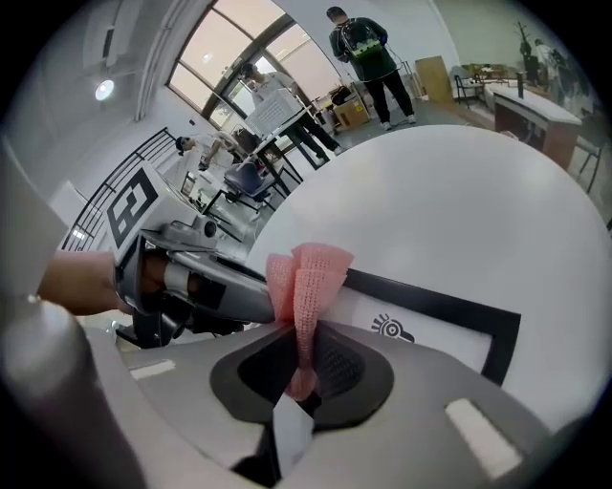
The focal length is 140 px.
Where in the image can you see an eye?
[390,328]

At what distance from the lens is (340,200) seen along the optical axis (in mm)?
202

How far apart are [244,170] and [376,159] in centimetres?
177.2

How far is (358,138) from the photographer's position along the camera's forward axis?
1836 millimetres

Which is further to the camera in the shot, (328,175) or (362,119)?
(362,119)

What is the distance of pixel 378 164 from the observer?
18.9 cm

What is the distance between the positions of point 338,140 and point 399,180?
2808 millimetres

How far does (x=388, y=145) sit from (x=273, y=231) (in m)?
0.261

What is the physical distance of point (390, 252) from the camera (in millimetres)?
125

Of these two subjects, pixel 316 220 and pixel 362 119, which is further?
pixel 362 119

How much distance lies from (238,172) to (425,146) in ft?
5.927

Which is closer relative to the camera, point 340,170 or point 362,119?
point 340,170

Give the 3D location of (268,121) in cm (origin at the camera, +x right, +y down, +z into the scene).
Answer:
(-34.7, -113.8, 103.1)

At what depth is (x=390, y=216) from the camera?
142mm

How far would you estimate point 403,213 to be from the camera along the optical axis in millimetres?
134

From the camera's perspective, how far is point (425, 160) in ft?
0.460

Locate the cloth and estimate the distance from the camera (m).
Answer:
(306,278), 0.092 m

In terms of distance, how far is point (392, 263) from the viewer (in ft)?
0.392

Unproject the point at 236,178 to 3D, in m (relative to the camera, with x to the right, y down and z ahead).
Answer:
(-0.801, -0.798, 1.459)
